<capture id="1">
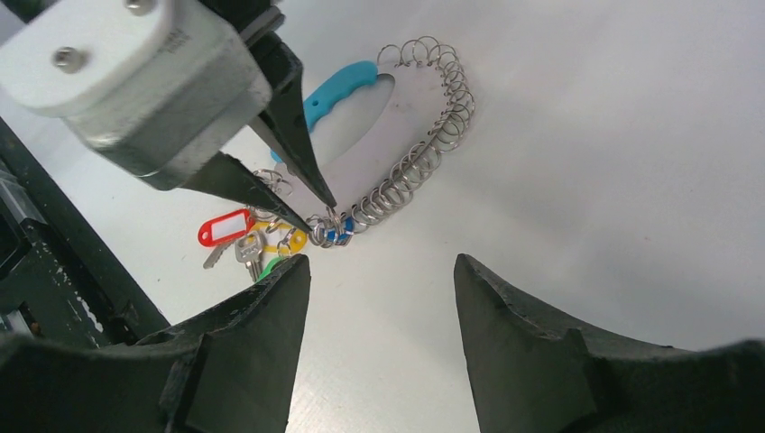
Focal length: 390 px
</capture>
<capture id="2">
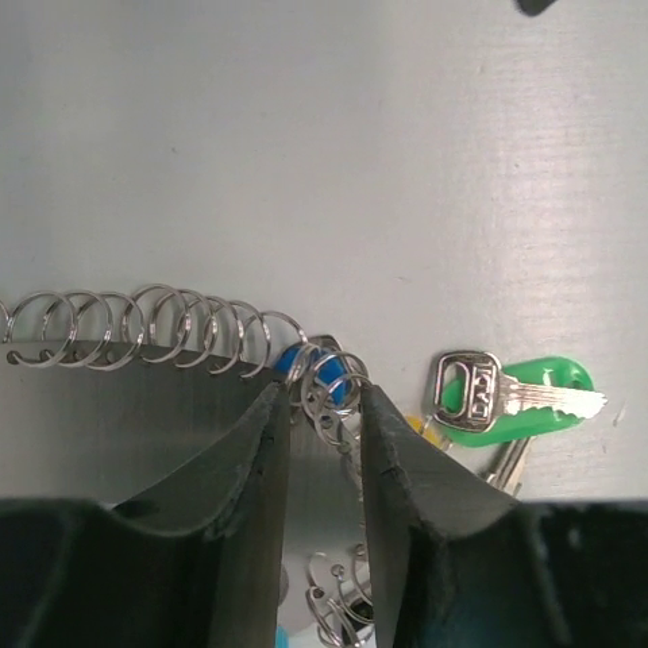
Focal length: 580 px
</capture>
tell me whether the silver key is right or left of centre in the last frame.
right

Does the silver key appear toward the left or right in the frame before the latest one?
left

